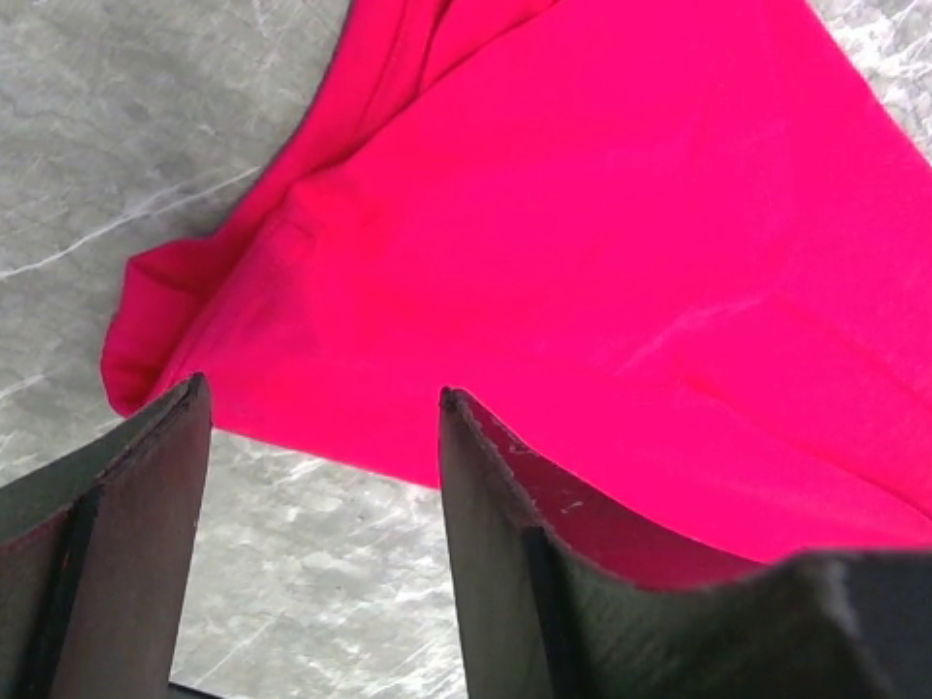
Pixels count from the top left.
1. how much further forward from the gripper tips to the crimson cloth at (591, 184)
14.6 cm
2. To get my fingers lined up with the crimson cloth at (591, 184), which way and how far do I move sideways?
9.7 cm right
